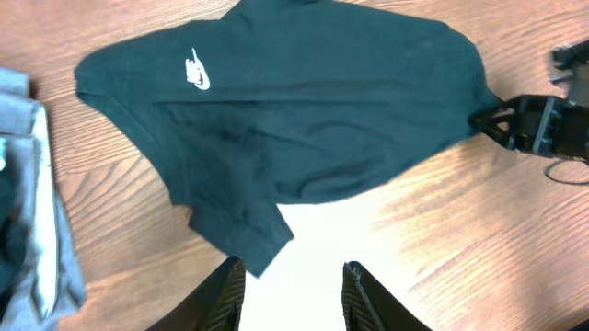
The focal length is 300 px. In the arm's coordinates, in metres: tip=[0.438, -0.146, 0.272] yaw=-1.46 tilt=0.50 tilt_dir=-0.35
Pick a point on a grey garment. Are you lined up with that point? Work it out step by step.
Grey garment: at (48, 297)
Going straight down, the gripper lands at: (241, 189)
Error right in the picture ~ -0.201 m
Error up in the picture ~ -0.109 m
Picture right, in the arm's axes = (cos(yaw), sin(yaw)) = (cos(-1.46), sin(-1.46)) = (0.111, -0.994)
Picture up, in the arm's axes = (-sin(yaw), cos(yaw)) = (0.994, 0.111)
Move = error right * picture right + error up * picture up = -0.201 * (0.111, -0.994) + (-0.109) * (0.994, 0.111) = (-0.131, 0.188) m
Target = tip + move = (0.438, -0.146) + (-0.131, 0.188) = (0.307, 0.042) m
Distance to move = sqrt((-0.131)**2 + 0.188**2) = 0.229 m
Lined up (within 0.02 m)? 0.229 >= 0.02, so no
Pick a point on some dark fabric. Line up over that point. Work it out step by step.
Dark fabric: at (344, 95)
Going straight down, the gripper lands at: (241, 189)
Error right in the picture ~ 0.137 m
Error up in the picture ~ 0.127 m
Picture right, in the arm's axes = (cos(yaw), sin(yaw)) = (cos(-1.46), sin(-1.46)) = (0.111, -0.994)
Picture up, in the arm's axes = (-sin(yaw), cos(yaw)) = (0.994, 0.111)
Move = error right * picture right + error up * picture up = 0.137 * (0.111, -0.994) + 0.127 * (0.994, 0.111) = (0.141, -0.122) m
Target = tip + move = (0.438, -0.146) + (0.141, -0.122) = (0.579, -0.268) m
Distance to move = sqrt(0.141**2 + (-0.122)**2) = 0.186 m
Lined up before moving (within 0.02 m)? 0.186 >= 0.02, so no
